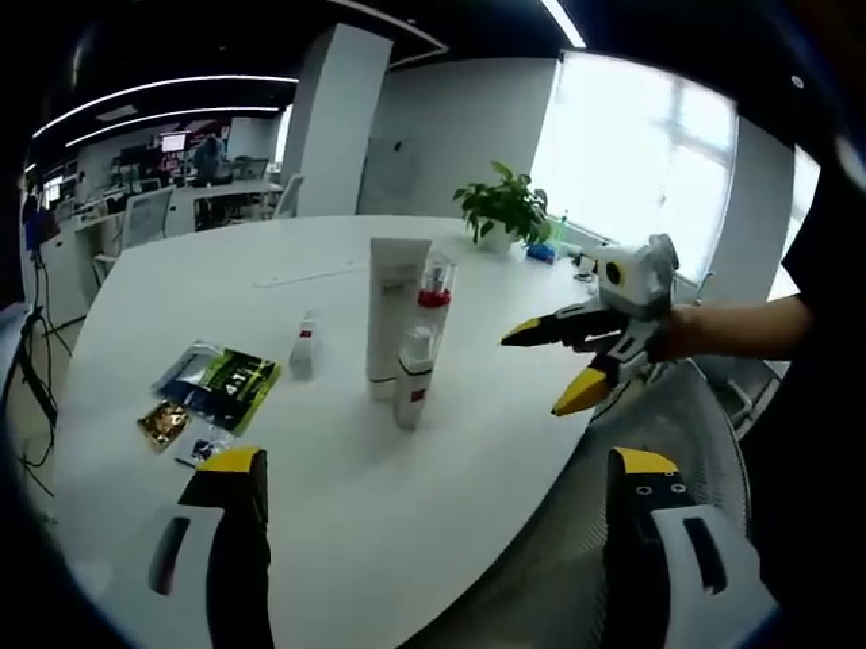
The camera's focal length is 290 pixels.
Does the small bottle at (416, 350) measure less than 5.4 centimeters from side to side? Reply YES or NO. YES
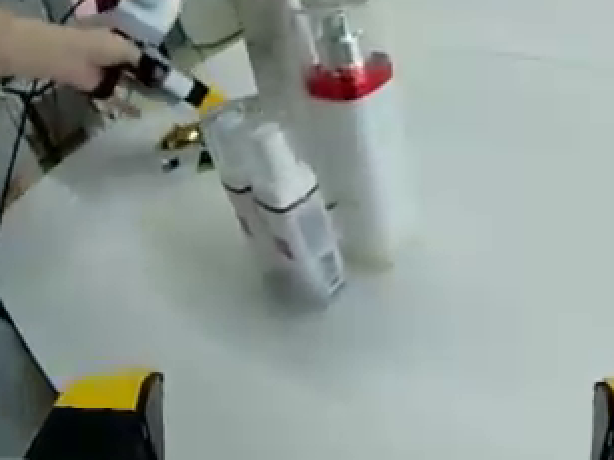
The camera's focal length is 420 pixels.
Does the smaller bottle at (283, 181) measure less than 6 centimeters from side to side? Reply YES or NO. YES
